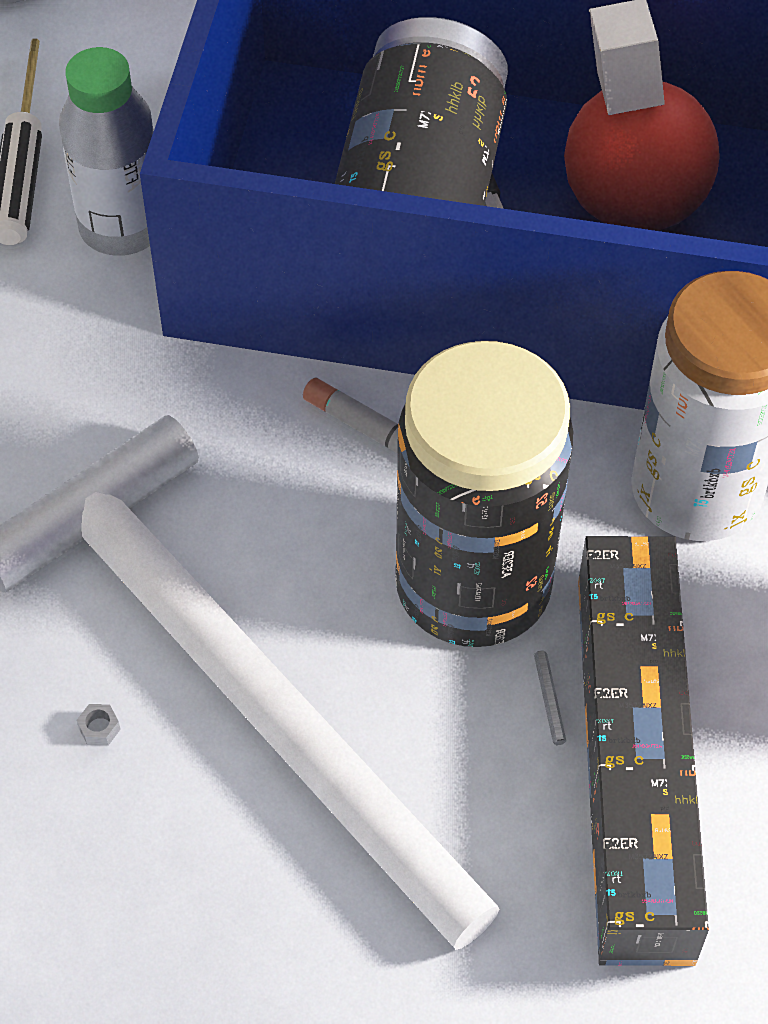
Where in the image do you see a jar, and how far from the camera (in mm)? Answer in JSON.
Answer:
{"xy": [707, 411], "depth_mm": 873}

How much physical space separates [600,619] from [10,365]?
0.325 metres

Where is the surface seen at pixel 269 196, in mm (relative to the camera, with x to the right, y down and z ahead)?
(-51, -140, 922)

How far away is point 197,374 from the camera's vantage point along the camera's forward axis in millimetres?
1015

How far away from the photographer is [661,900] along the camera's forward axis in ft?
2.710

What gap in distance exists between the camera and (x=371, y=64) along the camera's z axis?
1.004 meters

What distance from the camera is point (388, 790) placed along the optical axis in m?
0.875

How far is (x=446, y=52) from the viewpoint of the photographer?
98.7 centimetres

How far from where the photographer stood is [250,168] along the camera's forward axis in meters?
1.082

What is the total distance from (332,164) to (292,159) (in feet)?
0.070

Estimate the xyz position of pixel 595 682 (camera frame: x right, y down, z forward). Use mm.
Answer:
(90, 72, 878)

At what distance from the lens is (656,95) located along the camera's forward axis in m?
0.993

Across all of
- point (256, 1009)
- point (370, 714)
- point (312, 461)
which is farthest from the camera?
point (312, 461)

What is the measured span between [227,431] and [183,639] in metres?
0.126

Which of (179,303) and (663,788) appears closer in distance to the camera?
(663,788)

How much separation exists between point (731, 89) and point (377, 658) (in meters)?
0.369

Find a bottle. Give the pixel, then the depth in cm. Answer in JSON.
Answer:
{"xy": [106, 151], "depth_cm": 98.9}

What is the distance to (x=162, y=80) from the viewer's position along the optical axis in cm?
111.9

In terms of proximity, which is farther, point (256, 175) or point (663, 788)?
point (256, 175)
